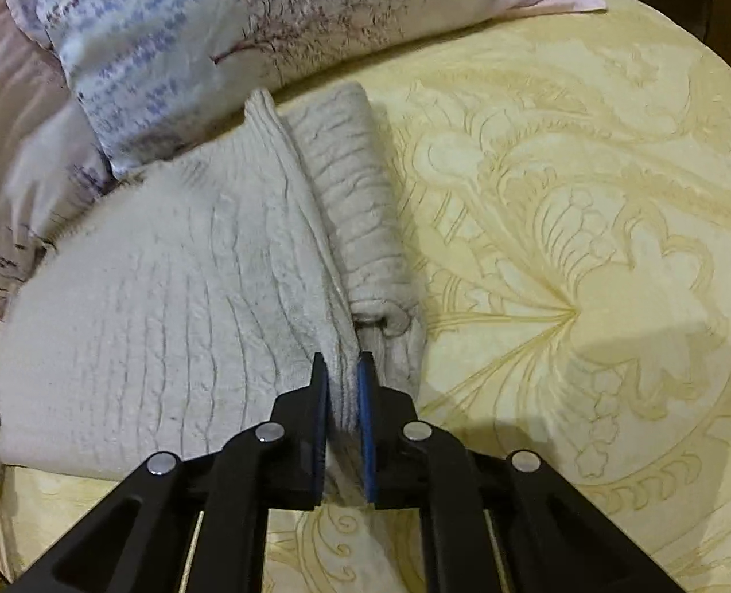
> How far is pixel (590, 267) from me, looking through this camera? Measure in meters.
It's 0.122 m away.
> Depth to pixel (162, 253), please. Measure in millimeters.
I'd estimate 186 mm.
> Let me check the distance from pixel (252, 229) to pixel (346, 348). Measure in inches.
Just about 3.2 in.
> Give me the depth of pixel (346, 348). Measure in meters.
Around 0.116 m.
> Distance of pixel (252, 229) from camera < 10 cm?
no
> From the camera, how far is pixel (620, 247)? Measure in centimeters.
That's 12.0 cm.
